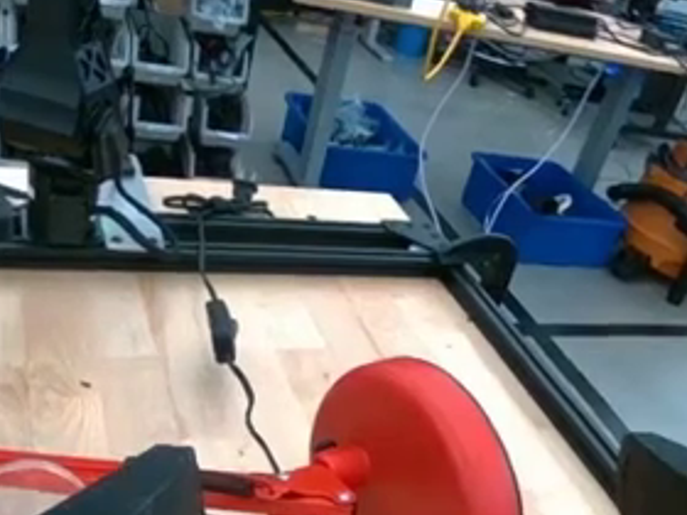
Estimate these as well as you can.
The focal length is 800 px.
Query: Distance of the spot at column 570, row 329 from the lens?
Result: Depth: 2.70m.
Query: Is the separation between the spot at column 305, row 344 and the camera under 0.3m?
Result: No
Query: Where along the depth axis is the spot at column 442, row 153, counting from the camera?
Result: The spot at column 442, row 153 sits about 3.89m away.
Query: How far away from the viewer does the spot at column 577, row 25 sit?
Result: It's about 3.03m away.
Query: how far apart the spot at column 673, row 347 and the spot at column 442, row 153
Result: 1.55m or so.
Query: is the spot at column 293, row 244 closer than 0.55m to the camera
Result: No
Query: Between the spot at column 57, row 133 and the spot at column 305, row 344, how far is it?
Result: Close to 0.25m.
